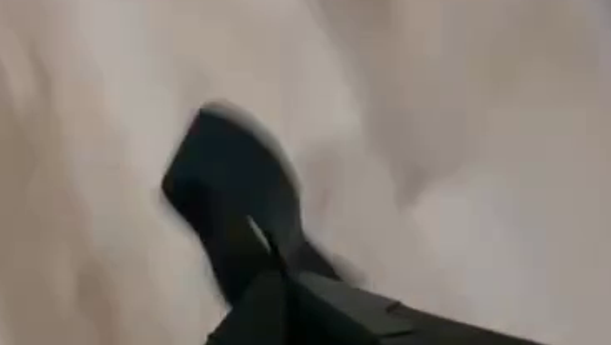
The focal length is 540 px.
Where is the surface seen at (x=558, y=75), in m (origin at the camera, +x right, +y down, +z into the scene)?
(0.093, -0.035, 0.217)

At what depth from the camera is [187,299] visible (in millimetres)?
204

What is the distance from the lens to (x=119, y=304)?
204 millimetres

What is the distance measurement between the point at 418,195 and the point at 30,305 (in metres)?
0.160

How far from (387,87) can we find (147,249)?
113mm

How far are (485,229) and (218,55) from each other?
12.3 cm

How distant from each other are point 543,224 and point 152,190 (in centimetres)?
14.7

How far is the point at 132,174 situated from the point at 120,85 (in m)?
0.039

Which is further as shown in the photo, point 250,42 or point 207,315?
point 250,42

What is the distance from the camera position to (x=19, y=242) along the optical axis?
209 mm

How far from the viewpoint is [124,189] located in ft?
0.697

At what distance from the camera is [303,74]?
0.220 metres

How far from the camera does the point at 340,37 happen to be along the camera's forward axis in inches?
8.74

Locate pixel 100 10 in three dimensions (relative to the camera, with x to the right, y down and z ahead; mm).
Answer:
(-89, -70, 228)

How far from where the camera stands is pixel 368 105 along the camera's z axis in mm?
216

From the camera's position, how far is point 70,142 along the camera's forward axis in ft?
0.711

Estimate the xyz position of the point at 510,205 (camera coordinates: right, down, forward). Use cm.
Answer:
(7.3, 1.2, 20.8)

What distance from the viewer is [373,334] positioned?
6.5 centimetres
